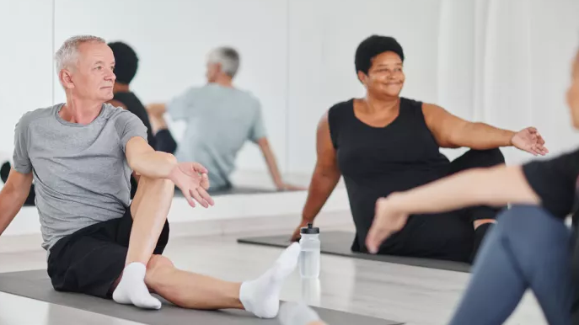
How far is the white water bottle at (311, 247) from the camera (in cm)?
396.9
